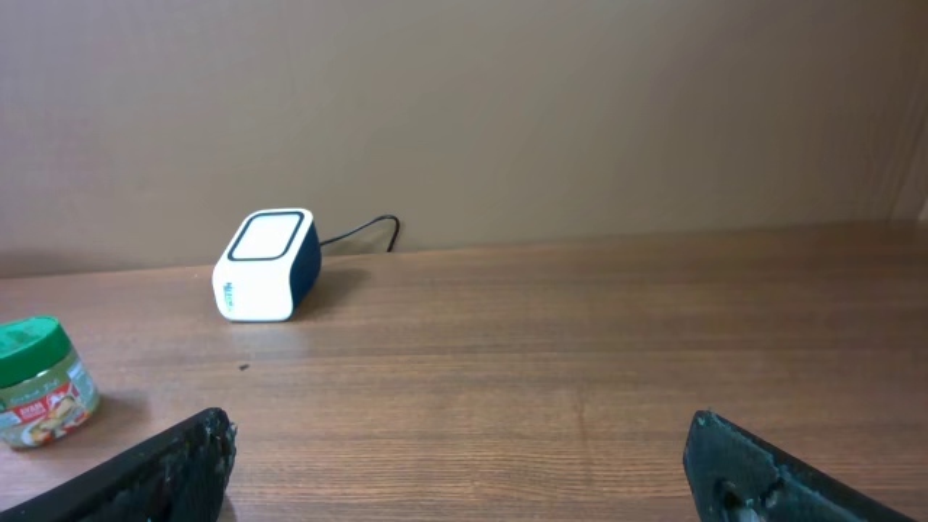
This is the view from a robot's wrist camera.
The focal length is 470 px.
Input: would 100 mm of forward travel leave the gripper short of the jar at column 50, row 398
Output: yes
Input: Is the jar at column 50, row 398 leftwards compared to the claw?
Output: yes
